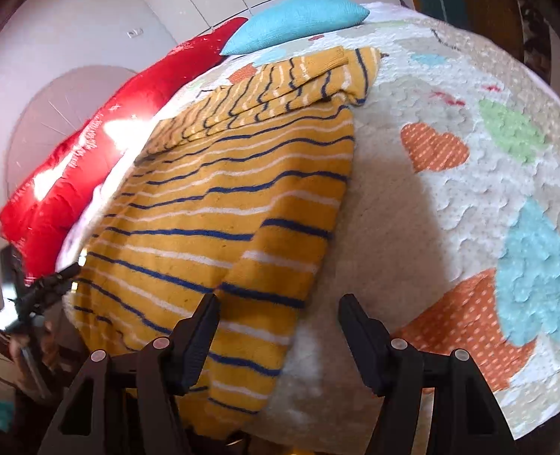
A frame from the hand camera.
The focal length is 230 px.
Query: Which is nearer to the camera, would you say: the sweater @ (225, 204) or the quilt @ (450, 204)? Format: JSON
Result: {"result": "quilt"}
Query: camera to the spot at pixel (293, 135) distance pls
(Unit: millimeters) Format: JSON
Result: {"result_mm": 202}
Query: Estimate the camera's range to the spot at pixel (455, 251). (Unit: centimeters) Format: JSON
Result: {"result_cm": 10.8}
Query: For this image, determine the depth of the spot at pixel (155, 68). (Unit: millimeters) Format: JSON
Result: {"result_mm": 611}
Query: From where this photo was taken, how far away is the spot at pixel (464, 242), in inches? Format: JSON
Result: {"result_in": 4.2}
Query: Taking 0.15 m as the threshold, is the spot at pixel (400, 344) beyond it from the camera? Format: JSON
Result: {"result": false}
